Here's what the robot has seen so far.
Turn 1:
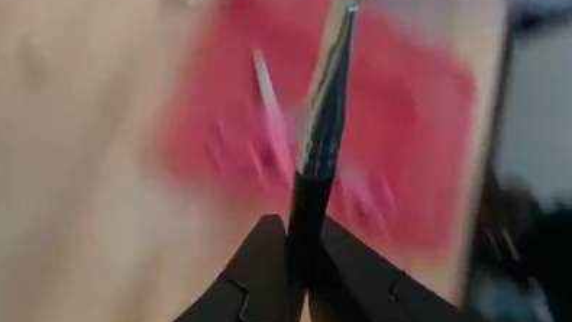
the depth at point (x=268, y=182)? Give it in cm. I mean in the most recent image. 40.2
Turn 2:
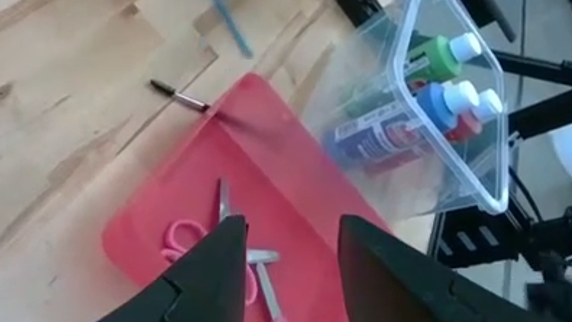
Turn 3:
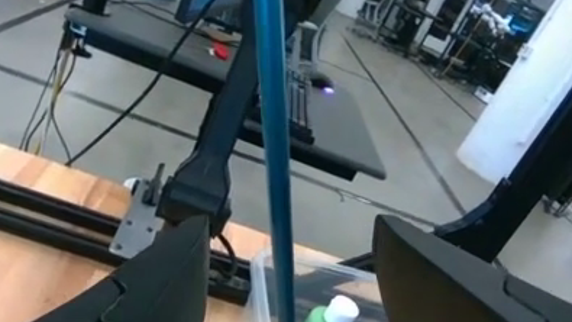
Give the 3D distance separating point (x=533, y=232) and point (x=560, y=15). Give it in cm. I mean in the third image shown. 170.0
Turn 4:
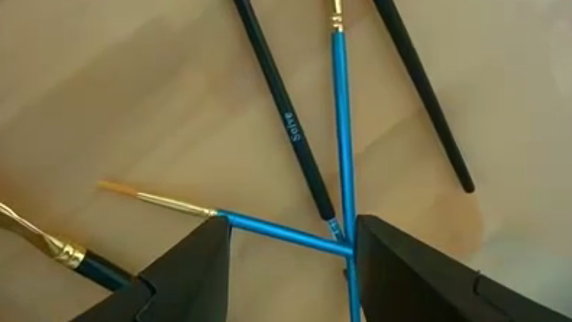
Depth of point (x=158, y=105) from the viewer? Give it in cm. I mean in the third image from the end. 38.9
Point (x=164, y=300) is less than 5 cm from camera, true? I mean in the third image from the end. no
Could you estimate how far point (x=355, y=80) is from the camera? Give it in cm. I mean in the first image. 46.6
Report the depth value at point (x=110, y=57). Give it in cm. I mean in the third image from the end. 37.1
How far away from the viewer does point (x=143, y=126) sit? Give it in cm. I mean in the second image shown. 37.1
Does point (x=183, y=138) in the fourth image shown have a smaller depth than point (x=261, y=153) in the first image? yes
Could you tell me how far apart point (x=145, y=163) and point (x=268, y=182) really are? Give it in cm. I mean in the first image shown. 10.5
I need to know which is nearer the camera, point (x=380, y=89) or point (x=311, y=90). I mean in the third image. point (x=311, y=90)
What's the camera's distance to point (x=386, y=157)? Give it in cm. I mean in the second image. 46.3
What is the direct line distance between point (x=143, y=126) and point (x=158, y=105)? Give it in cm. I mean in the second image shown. 2.8
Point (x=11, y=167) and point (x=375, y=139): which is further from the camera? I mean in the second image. point (x=375, y=139)
